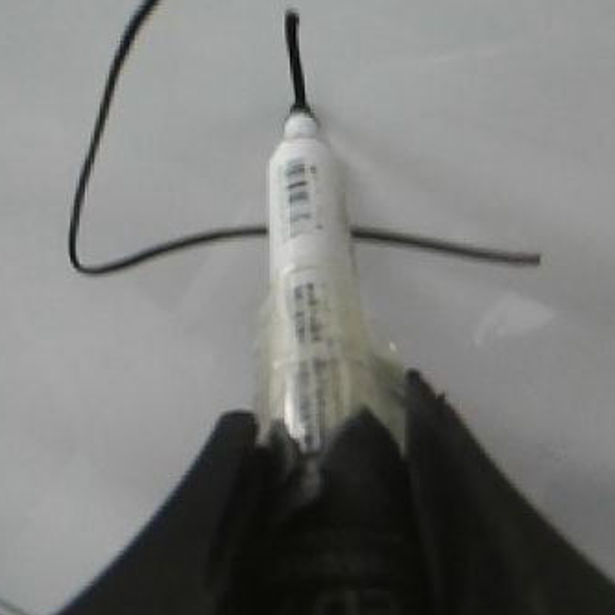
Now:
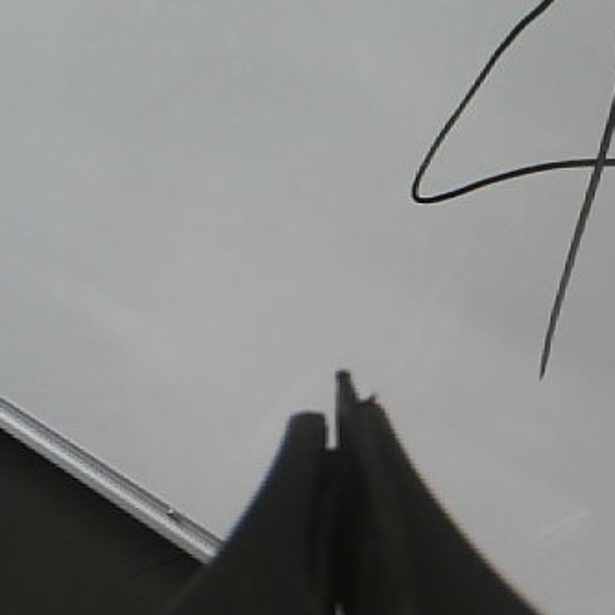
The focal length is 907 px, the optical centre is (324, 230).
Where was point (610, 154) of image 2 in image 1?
hidden
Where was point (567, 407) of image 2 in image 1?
hidden
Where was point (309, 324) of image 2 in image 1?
[5, 401]
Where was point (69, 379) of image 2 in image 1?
out of view
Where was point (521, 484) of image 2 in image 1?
hidden
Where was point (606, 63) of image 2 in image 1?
[256, 67]
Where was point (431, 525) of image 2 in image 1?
on the gripper
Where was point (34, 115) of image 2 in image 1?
out of view
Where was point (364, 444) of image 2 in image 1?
on the gripper
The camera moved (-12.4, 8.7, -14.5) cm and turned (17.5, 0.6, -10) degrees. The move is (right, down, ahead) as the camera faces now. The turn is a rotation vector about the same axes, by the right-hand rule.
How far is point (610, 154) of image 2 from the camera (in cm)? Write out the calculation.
Same point in image 1: hidden, so can't triangulate
Depth by eye ~ 35.5 cm
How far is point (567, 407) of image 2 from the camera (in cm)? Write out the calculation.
Same point in image 1: hidden, so can't triangulate
Depth by eye ~ 37.9 cm
